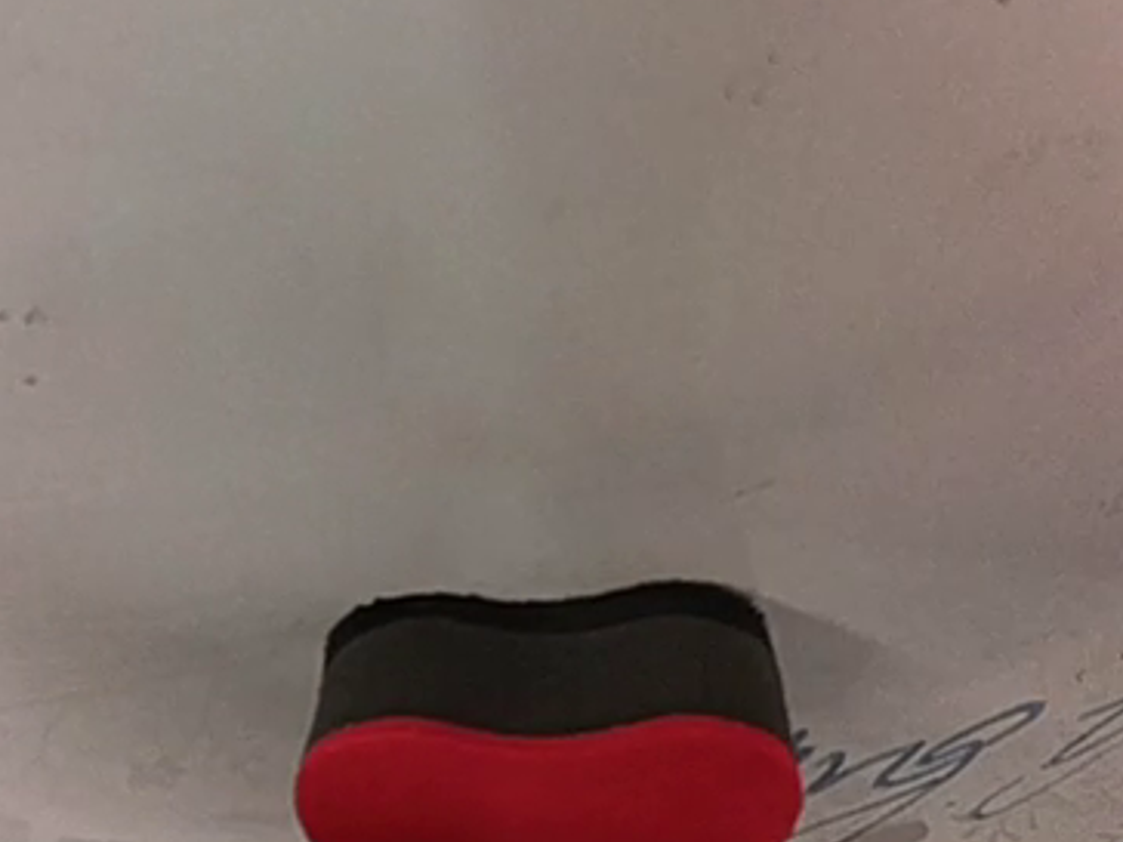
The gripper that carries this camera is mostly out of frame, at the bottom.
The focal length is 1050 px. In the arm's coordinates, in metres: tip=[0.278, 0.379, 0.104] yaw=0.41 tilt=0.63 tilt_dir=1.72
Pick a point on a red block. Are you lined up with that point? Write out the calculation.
Red block: at (553, 797)
Going straight down, the gripper lands at: (553, 828)
Error right in the image ≈ -0.006 m
Error up in the image ≈ 0.012 m
Image right, in the arm's axes = (cos(yaw), sin(yaw)) = (cos(0.41), sin(0.41)) = (0.917, 0.399)
Image up, in the arm's axes = (-sin(yaw), cos(yaw)) = (-0.399, 0.917)
Move = error right * image right + error up * image up = -0.006 * (0.917, 0.399) + 0.012 * (-0.399, 0.917) = (-0.010, 0.009) m
New position = tip + move = (0.278, 0.379) + (-0.010, 0.009) = (0.268, 0.388) m
Length of the move = sqrt((-0.010)^2 + 0.009^2) = 0.013 m
Lined up (within 0.02 m)? 0.013 < 0.02, so yes
